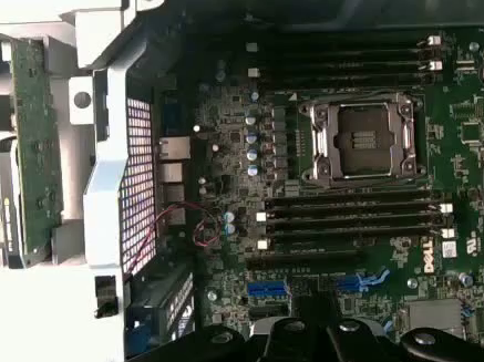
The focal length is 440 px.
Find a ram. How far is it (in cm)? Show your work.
Position in the image: (32, 146)
Endpoints: (30, 39), (44, 259)
Size in pixels = sqrt((44 - 30)**2 + (259 - 39)**2) = 220 px
Actual size ~ 16.4 cm
Distance from the camera = focal length * actual size / size in pixels = 440 * 16.4 / 220 = 32.8 cm
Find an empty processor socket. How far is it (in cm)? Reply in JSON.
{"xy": [364, 138], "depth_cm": 35.9}
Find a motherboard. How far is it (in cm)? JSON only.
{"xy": [459, 133], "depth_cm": 36.4}
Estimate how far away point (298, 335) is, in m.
0.101
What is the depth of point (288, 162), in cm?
36.0
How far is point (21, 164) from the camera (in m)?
0.293
